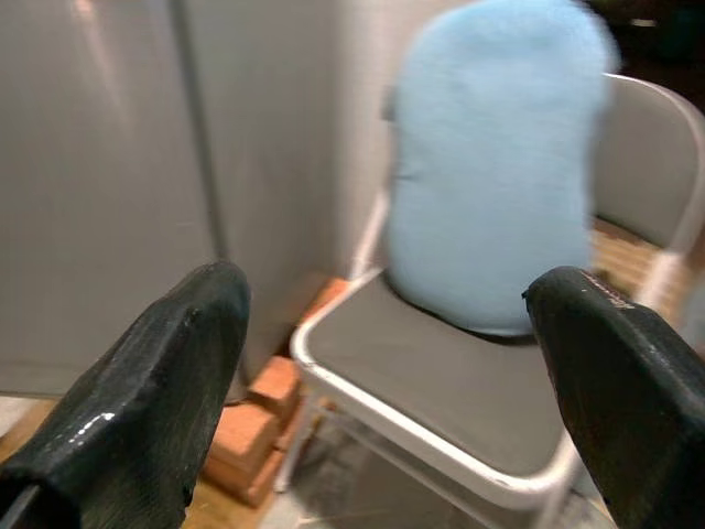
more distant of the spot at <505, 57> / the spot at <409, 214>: spot at <409, 214>
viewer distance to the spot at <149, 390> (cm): 6.1
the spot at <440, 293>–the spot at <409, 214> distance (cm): 12.9
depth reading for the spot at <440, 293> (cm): 65.2
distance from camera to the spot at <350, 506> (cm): 83.0
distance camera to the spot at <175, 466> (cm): 6.9
